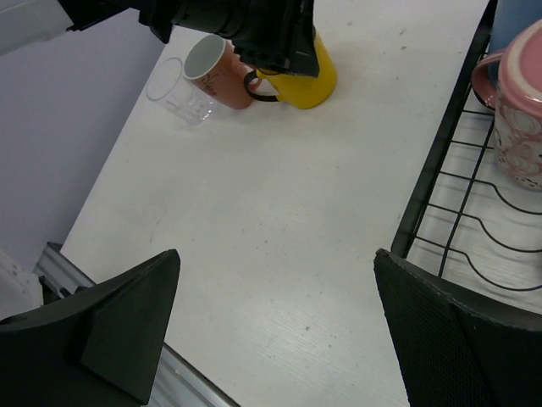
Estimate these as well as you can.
Which of the pink floral mug at <517, 97> or the yellow mug at <303, 92> could the wrist camera touch with a shorter straight move?
the pink floral mug
If the pink floral mug at <517, 97> is going to bump into the yellow mug at <303, 92> by moving sideways, it has to move which way in the picture, right or left?
left
If a detector's box slid from the yellow mug at <303, 92> onto the pink floral mug at <517, 97> by mistake, did it slide left or right?
right
